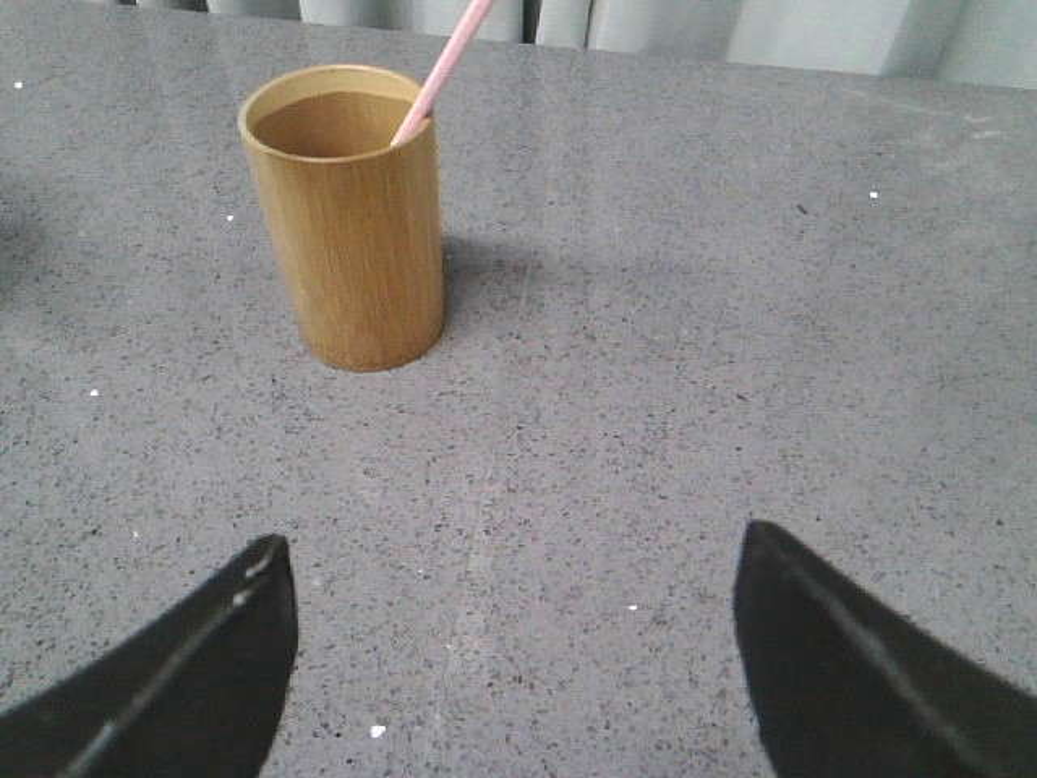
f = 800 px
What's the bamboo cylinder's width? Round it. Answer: 0.08 m
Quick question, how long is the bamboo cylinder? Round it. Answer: 0.15 m
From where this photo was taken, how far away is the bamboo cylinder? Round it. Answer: 0.33 m
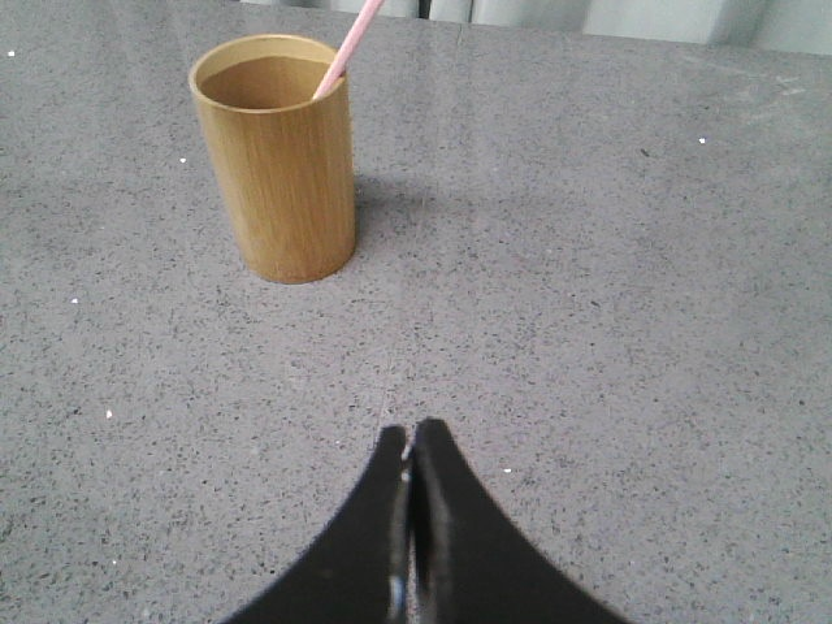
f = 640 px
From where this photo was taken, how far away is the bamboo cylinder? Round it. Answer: 0.33 m
